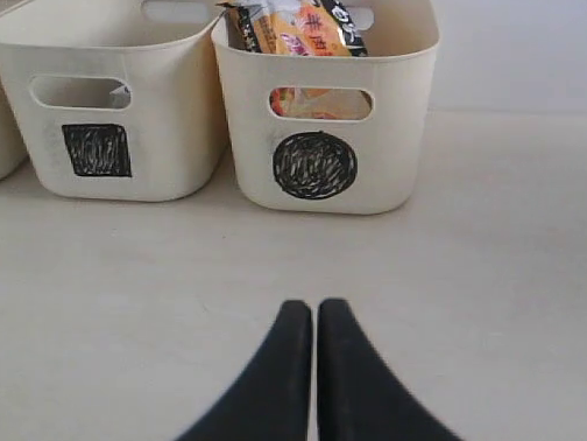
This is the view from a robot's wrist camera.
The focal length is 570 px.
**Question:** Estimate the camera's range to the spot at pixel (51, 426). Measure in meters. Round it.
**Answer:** 0.33 m

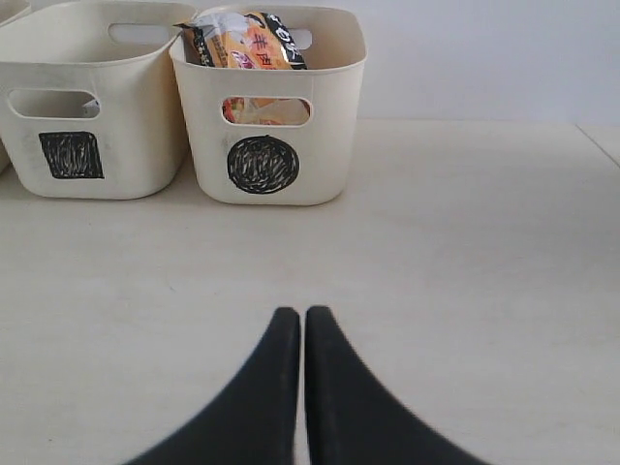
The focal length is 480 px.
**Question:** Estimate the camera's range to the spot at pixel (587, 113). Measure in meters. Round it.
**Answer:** 0.67 m

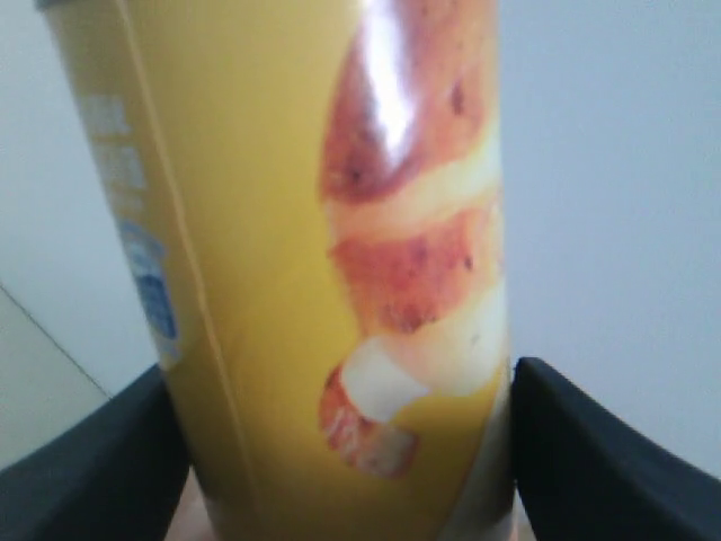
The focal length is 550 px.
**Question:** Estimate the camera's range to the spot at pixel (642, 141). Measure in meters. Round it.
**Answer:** 0.24 m

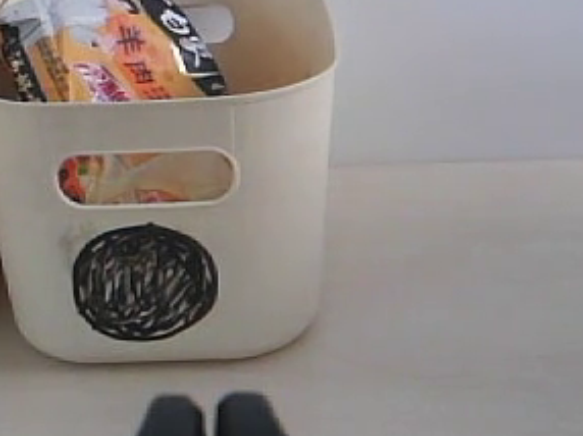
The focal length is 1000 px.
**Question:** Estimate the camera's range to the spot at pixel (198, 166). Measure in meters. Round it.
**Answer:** 0.46 m

